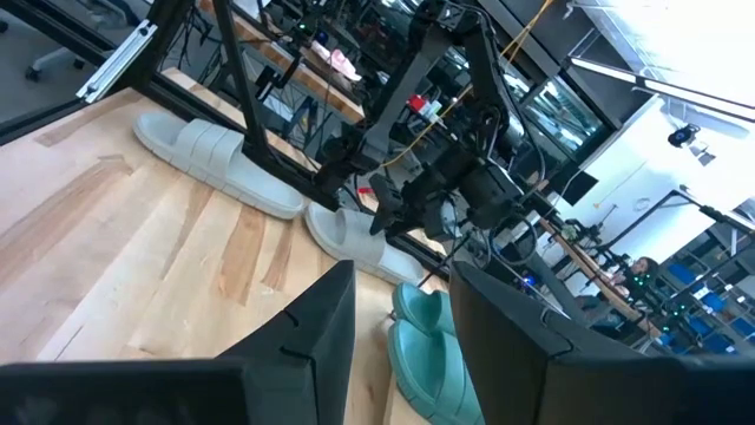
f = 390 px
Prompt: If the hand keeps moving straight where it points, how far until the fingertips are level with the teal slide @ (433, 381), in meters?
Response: About 0.223 meters

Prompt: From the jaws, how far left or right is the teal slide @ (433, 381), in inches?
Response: Right 2.0 inches

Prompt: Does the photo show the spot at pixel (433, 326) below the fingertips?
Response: Yes

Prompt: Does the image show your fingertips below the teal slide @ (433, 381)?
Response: No

